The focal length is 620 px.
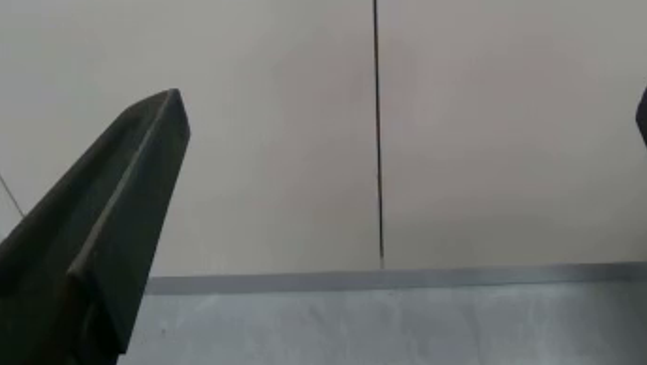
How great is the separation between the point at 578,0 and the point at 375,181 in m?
0.277

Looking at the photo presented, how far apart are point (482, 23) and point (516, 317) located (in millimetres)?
479

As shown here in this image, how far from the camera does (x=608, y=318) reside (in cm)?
82.2

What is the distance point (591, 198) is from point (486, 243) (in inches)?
5.31

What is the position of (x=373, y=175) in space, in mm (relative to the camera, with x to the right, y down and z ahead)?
(54, -8, 652)

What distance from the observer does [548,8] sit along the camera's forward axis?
49.5 cm

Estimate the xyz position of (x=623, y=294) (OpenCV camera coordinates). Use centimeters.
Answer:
(42.4, 15.8, 84.5)

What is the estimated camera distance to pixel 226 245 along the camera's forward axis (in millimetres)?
741

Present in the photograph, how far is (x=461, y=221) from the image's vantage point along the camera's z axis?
70.5 cm

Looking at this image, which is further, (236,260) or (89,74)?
(236,260)

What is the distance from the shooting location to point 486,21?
507 mm

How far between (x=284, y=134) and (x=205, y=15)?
0.483ft

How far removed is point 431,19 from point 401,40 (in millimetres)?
33

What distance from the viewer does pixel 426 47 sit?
52.9 cm

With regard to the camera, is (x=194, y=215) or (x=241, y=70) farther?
(x=194, y=215)

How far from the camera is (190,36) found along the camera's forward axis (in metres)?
0.527

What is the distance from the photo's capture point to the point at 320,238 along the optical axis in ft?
2.404

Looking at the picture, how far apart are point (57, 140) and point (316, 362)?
1.411ft

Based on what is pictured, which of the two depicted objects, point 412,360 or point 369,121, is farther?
point 412,360

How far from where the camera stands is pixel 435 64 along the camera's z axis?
0.542 m

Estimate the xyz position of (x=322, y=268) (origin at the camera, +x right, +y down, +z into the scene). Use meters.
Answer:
(0.000, 0.105, 0.775)
